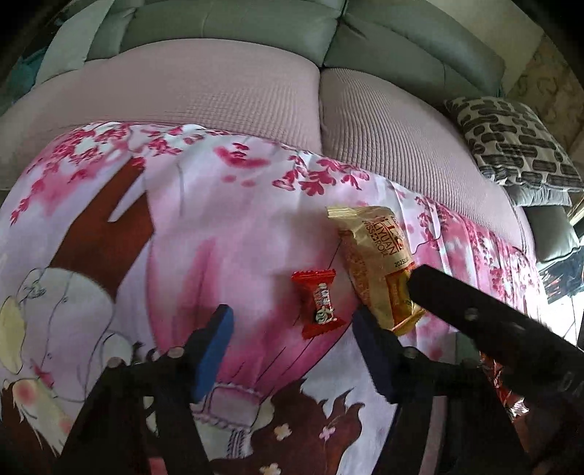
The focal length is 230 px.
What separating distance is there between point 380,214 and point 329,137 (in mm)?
209

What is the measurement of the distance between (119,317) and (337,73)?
709 millimetres

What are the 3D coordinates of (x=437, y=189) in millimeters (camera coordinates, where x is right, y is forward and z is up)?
(210, 264, 89)

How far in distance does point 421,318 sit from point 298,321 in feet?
0.34

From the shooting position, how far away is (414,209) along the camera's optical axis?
0.714 feet

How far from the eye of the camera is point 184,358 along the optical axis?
0.07m

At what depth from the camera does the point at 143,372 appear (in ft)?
0.21

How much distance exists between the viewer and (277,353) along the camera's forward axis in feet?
0.40

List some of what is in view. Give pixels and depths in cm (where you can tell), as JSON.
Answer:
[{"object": "black-and-white patterned pillow", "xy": [511, 142]}, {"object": "small red wrapped candy", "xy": [318, 303], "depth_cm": 12.8}, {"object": "pink flower-print cloth", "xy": [204, 219], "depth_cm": 14.0}, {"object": "gold snack pack", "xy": [372, 255], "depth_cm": 13.7}]

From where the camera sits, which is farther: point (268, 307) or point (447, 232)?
point (447, 232)

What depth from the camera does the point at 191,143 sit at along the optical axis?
0.17 m

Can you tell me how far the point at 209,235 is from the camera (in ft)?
0.45

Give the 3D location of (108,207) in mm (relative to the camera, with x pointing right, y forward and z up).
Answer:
(-135, 123, 32)

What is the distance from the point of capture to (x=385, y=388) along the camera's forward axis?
0.07 metres

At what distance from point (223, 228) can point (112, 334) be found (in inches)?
3.85

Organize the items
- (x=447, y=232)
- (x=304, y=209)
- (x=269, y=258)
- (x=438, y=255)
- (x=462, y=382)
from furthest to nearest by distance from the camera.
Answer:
(x=447, y=232), (x=438, y=255), (x=304, y=209), (x=269, y=258), (x=462, y=382)

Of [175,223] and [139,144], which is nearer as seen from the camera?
[175,223]

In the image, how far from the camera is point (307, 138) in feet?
0.89
